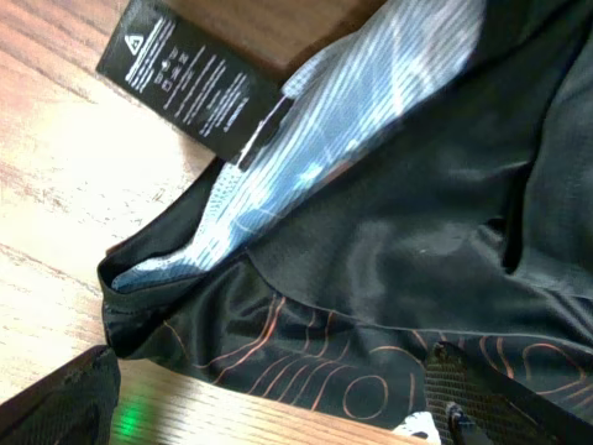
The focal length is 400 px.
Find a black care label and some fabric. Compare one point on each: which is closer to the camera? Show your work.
Black care label: at (166, 61), depth: about 12.9 cm
Fabric: at (476, 241), depth: about 17.0 cm
Depths: 12.9 < 17.0
Answer: black care label
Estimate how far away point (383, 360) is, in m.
0.196
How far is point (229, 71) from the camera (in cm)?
13.0
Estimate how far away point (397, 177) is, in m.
0.152
